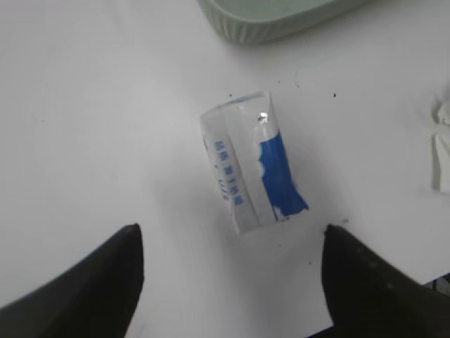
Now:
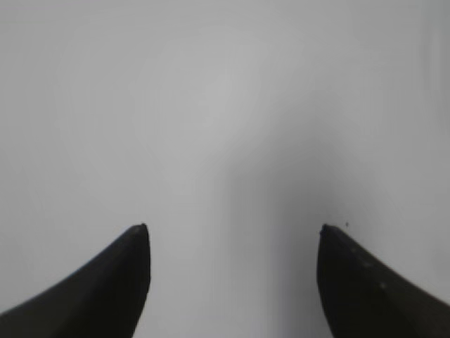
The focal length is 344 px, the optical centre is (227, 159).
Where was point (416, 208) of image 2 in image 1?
[180, 191]
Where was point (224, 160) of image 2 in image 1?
out of view
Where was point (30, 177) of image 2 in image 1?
out of view
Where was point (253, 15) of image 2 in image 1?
out of view
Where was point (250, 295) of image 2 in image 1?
out of view
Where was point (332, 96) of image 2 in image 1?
[35, 109]
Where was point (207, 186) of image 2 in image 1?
out of view
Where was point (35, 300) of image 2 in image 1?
on the gripper
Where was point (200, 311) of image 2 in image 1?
out of view
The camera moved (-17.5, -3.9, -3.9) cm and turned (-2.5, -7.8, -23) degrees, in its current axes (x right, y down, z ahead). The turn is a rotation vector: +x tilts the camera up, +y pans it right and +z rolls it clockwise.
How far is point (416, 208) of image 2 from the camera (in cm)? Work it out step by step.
In image 1: (180, 191)
Lens distortion: small
With the camera's turn undone = (180, 191) rotated by (2.5, 7.8, 23) degrees = (220, 165)
Parallax in x = 220 - 416 = -196 px
Pixels from centre = 220 - 227 = -7 px
Depth = (focal length × move right - pixels from centre × move ahead) / parallax = (344 × (-17.5) - (-7) × (-3.9)) / (-196) = (-6020 - 27.3) / (-196) = -6047.3 / (-196) = 30.9 cm
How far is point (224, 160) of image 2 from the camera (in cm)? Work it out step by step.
In image 1: out of view, so can't triangulate
Estimated depth ≈ 33.0 cm
